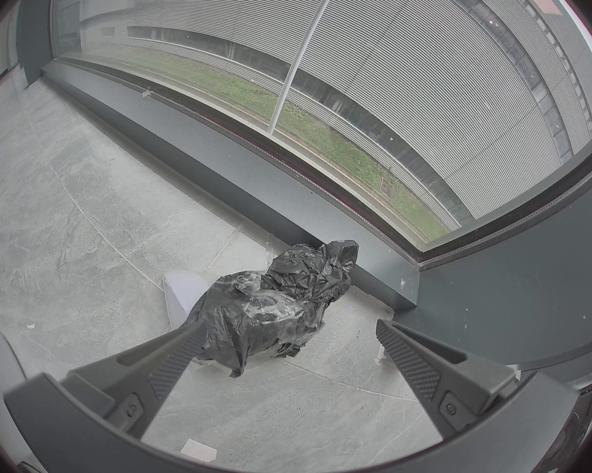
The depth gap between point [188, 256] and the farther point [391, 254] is 6 centimetres.
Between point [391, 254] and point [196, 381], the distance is 27 centimetres.
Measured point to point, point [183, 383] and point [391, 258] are 28 centimetres apart.
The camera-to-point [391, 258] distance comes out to 23 centimetres.
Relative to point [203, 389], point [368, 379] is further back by 7 centimetres.
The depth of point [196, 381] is 13 centimetres.
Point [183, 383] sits 12 centimetres from the camera.
